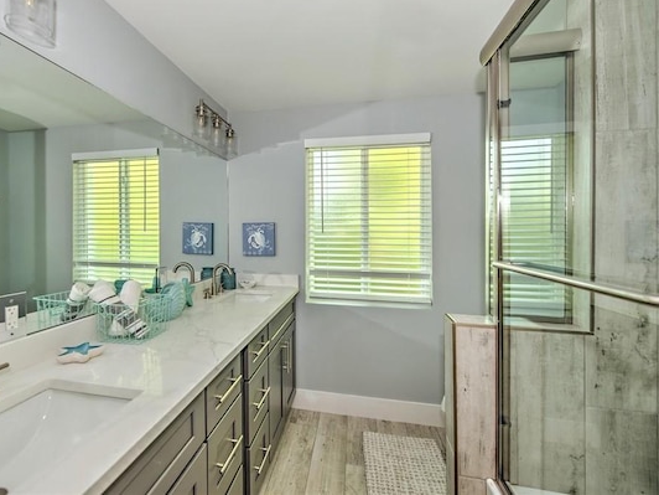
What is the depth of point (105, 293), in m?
1.42
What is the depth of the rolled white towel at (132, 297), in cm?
143.4
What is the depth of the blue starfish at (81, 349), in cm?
121.7
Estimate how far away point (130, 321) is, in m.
1.40
